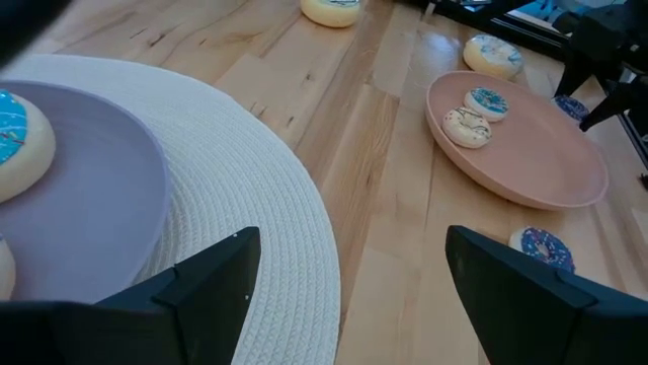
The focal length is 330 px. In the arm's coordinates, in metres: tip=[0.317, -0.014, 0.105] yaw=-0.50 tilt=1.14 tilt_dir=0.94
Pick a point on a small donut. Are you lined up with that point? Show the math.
Small donut: pixel (467, 128)
Spot straight below the gripper: (297, 344)
Offset right in the image: about 0.147 m
Offset up in the image: about 0.199 m
Image right, in the arm's axes = (cos(yaw), sin(yaw)) = (cos(-0.50), sin(-0.50)) = (0.878, -0.479)
Image up, in the arm's axes = (-sin(yaw), cos(yaw)) = (0.479, 0.878)
Move = offset right * image right + offset up * image up = 0.147 * (0.878, -0.479) + 0.199 * (0.479, 0.878) = (0.224, 0.104) m
Target = tip + move = (0.317, -0.014) + (0.224, 0.104) = (0.541, 0.090) m
Distance to move = sqrt(0.224^2 + 0.104^2) = 0.247 m
Lined up (within 0.02 m)? 0.247 >= 0.02, so no
